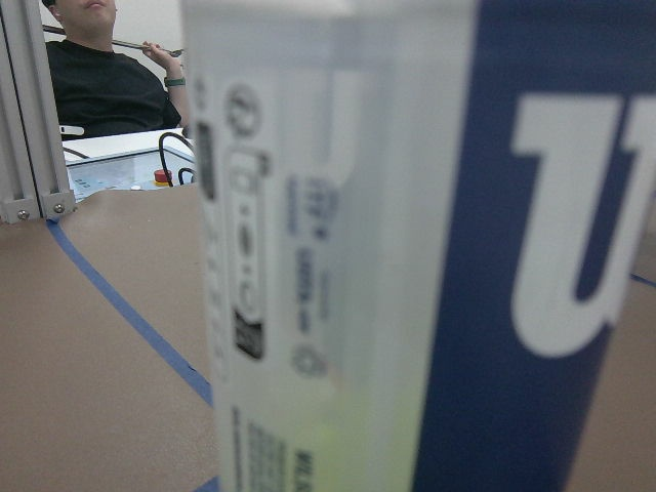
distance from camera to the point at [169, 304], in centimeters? 36.8 cm
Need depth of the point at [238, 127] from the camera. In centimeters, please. 8.0 cm
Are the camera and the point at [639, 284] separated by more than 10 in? yes
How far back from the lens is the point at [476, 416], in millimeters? 85 mm
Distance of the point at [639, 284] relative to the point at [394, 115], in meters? 0.477 m
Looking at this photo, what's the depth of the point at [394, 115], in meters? 0.070 m
